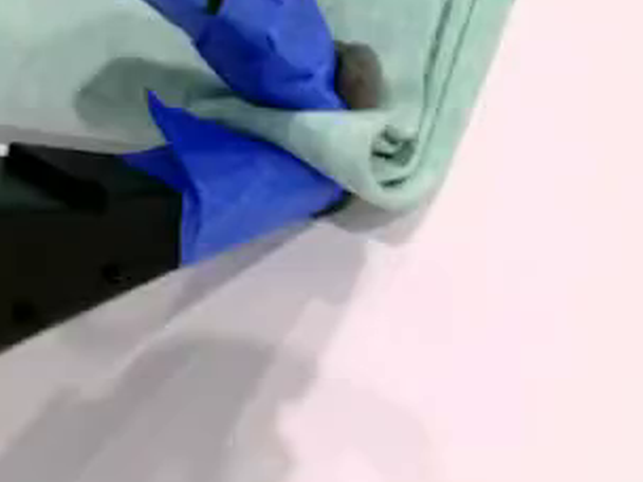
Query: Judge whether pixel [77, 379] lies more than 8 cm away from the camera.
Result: Yes
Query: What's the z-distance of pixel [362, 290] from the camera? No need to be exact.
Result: Approx. 14 cm
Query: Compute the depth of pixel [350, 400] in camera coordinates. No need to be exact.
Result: Approx. 14 cm
